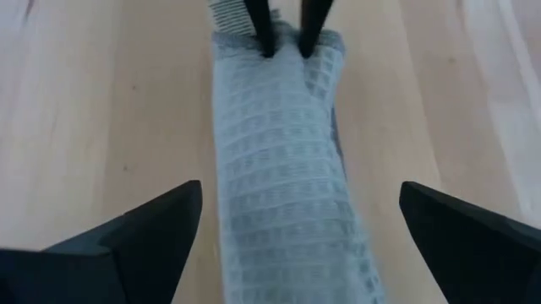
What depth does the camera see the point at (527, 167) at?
18 centimeters.
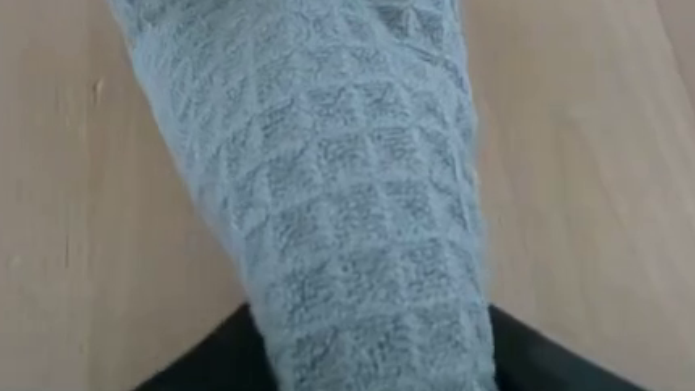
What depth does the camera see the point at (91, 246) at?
10 centimeters.
